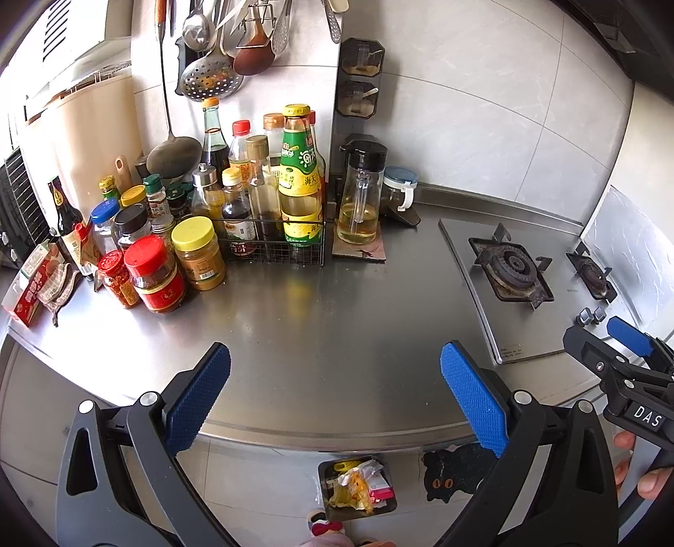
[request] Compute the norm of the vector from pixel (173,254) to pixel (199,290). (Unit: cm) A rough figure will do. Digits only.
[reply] 8
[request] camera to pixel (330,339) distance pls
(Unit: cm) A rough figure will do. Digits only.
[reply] 36
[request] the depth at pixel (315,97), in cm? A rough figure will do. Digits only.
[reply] 39
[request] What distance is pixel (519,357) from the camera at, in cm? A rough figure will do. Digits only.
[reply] 34
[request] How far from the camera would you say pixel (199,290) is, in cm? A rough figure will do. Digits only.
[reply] 40
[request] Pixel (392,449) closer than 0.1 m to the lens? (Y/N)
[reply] N
